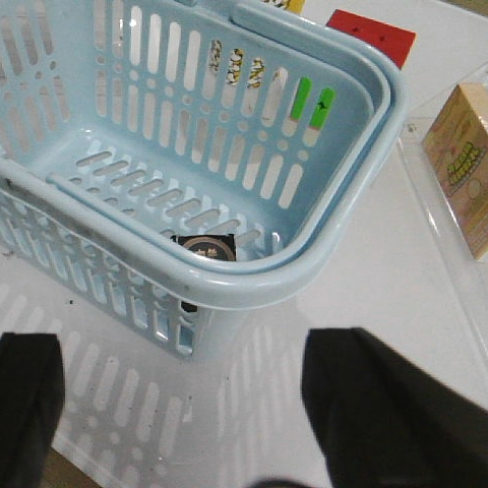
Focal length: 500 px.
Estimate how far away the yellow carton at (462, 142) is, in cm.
48.0
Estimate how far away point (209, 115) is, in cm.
43.6
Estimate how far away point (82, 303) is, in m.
0.423
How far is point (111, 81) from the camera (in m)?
0.476
